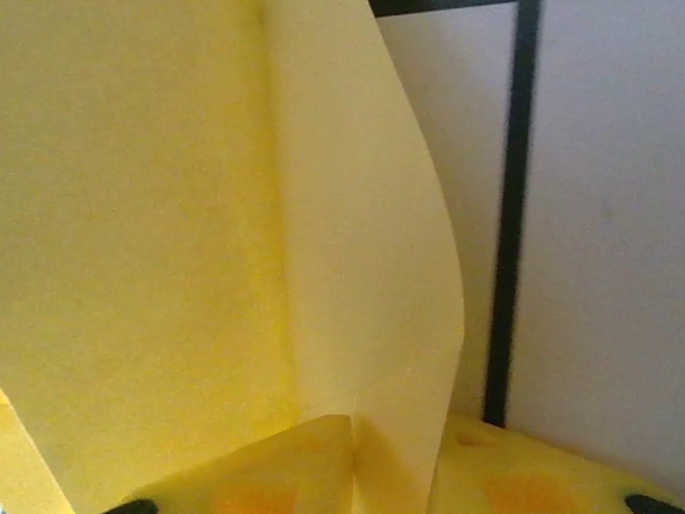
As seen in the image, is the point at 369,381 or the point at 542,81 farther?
the point at 369,381

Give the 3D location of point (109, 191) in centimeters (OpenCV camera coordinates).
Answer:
(-3.9, -1.1, 9.6)

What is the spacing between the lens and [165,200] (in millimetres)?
99

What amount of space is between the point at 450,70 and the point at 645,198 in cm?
3.4

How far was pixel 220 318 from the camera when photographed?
4.19 inches

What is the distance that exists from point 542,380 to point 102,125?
0.081m

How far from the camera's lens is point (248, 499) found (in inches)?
2.89

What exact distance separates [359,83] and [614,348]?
0.183 feet

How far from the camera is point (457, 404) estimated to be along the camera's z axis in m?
0.090

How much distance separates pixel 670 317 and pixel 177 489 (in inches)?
2.57

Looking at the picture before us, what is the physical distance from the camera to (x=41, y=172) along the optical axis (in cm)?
9.2

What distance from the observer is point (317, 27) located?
0.300ft

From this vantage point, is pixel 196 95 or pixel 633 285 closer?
pixel 633 285

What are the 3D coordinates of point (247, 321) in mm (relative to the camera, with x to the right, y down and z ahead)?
(-18, 12, 108)

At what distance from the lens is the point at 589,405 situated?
7.7 centimetres

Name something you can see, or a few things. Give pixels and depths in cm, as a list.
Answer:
- paper plane (122,149): 9.5 cm

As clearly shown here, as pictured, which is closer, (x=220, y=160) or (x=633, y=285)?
(x=633, y=285)

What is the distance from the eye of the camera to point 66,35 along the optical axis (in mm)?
88
